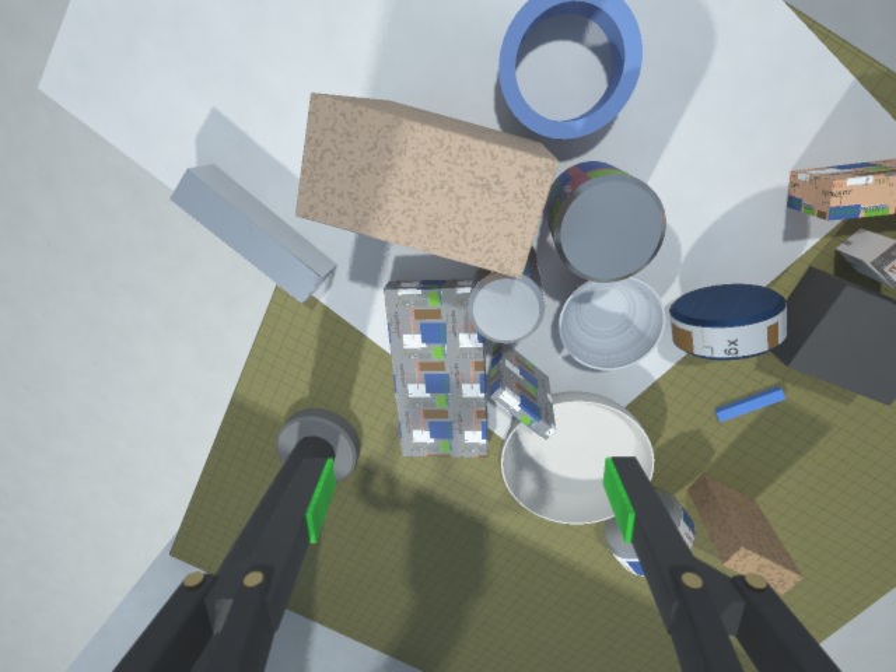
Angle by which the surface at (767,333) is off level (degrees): 23
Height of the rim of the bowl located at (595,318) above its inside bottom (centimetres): 3.9
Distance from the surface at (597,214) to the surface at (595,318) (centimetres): 15.9
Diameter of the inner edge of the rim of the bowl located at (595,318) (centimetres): 8.4
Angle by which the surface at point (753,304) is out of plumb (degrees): 0
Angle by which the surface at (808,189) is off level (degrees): 90
